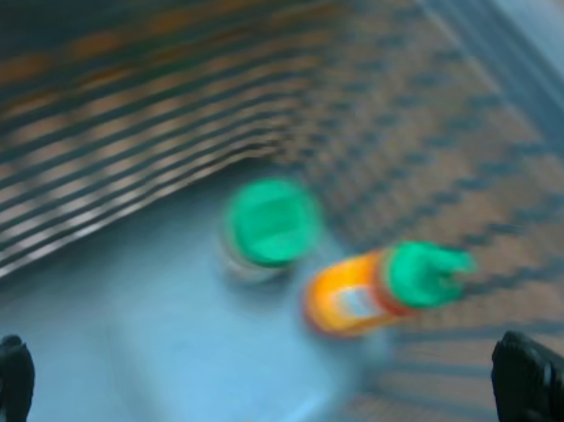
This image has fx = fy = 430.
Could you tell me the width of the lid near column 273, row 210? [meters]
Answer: 0.067 m
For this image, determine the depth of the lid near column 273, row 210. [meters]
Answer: 0.314 m
